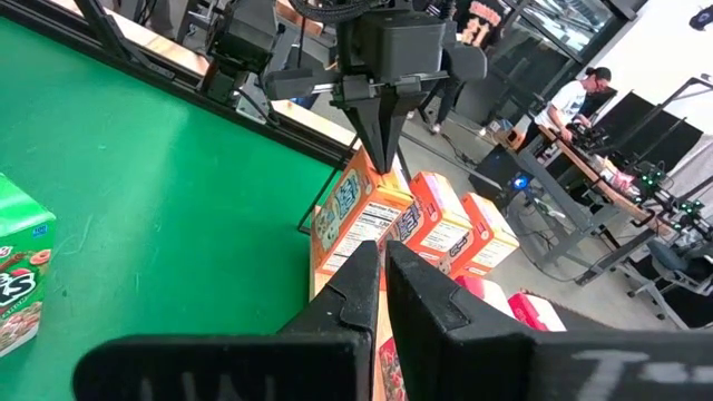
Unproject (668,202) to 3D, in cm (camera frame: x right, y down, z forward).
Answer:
(257.5, 1.7, 293.5)

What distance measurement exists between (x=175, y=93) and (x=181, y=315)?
0.385 metres

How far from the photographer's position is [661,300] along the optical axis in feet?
11.319

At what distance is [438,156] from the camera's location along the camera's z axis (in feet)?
11.935

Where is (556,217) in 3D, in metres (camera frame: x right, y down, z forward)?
(1.972, 0.170, 3.508)

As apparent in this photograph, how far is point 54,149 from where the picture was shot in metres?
0.367

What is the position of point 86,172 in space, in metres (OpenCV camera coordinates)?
(-0.271, -0.028, 0.366)

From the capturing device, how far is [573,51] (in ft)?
13.864

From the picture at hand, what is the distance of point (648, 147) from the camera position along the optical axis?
11.100 ft

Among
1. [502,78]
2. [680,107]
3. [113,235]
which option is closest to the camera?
[113,235]

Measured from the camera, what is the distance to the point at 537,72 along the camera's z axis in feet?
14.640

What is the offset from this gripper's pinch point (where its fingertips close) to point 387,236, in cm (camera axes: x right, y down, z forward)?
(2.8, 2.2, 29.8)

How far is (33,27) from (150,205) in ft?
1.173

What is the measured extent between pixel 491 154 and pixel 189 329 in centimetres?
379.3

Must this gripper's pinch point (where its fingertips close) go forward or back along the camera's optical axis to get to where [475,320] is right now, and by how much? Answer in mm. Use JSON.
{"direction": "back", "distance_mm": 47}

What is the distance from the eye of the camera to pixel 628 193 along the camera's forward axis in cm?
297.8

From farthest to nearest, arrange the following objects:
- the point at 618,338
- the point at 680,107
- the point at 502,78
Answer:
the point at 502,78 → the point at 680,107 → the point at 618,338

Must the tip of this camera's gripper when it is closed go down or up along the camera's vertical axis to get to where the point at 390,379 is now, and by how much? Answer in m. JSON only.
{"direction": "down", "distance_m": 0.134}

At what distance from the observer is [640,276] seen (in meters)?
3.548

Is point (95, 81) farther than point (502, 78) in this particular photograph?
No

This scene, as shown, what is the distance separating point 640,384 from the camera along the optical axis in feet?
0.124

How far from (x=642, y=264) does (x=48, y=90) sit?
4.564 metres

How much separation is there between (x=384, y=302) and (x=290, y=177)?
260 mm

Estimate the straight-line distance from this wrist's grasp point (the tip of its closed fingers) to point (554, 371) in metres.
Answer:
0.073

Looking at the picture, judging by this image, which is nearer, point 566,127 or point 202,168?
point 202,168

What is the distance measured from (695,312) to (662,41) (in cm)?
265.6

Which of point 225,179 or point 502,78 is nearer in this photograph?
point 225,179
